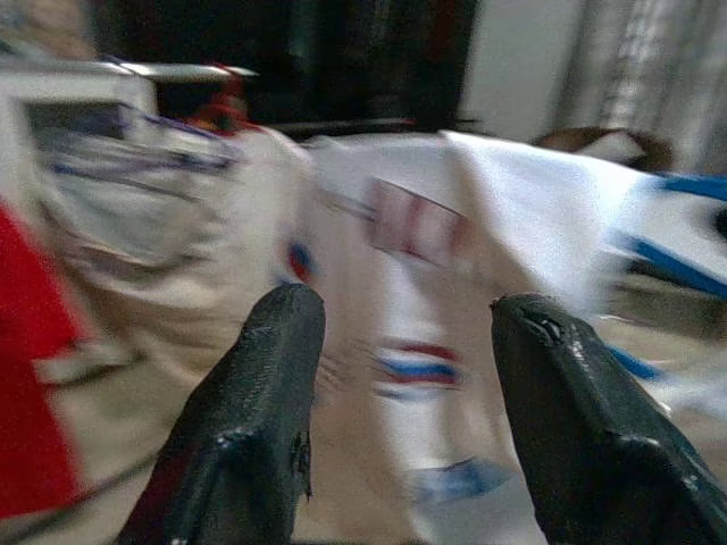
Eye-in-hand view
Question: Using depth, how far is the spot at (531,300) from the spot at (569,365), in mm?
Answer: 22 mm

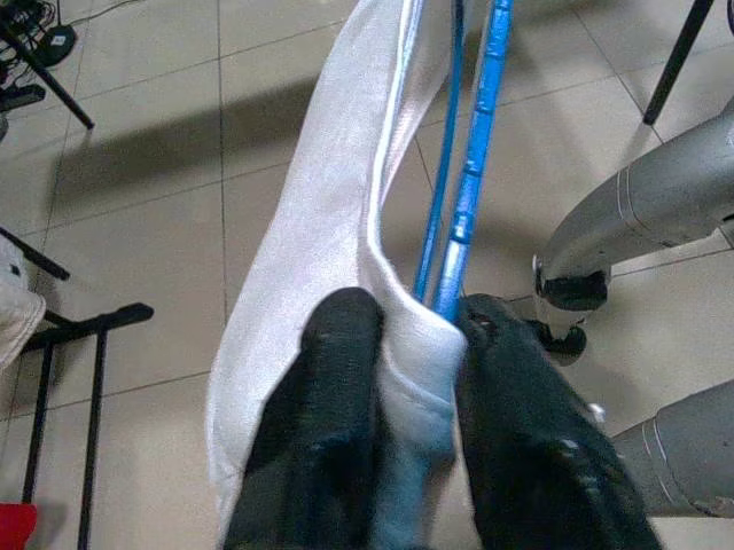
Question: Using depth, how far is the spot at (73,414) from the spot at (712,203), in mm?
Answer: 1153 mm

